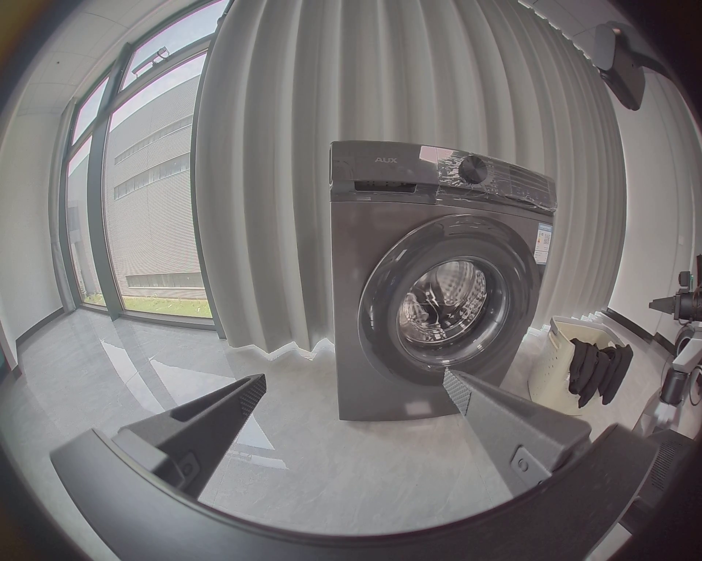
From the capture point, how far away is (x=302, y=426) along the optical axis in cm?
57.3

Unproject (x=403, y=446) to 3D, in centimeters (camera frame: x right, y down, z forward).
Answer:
(17.9, 55.7, 49.4)

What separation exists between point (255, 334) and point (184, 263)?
0.80 m

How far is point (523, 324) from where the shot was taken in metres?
0.39

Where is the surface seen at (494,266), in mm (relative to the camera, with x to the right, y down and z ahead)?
(329, -33, 371)

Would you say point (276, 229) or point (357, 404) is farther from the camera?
point (276, 229)

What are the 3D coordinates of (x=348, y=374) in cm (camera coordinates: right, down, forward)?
(-0.6, 26.7, 50.3)

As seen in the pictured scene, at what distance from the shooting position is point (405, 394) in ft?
1.72

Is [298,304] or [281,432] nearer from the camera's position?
[281,432]

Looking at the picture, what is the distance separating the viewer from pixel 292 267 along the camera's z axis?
2.664 ft

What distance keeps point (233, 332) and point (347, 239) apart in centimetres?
90.7

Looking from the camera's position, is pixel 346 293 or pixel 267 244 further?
pixel 267 244

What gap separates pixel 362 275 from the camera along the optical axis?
16.13 inches

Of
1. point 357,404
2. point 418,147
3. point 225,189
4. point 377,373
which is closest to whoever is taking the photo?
point 418,147

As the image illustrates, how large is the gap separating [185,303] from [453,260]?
5.738ft

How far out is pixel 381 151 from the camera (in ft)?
1.06

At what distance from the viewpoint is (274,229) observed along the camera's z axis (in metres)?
0.79

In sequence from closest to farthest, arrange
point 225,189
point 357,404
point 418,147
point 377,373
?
point 418,147 → point 377,373 → point 357,404 → point 225,189

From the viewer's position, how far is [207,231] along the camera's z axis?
73.8cm

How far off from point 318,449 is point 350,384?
272mm

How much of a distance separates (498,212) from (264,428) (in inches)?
38.07

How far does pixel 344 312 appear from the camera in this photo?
0.44 meters

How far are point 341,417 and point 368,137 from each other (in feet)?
3.57
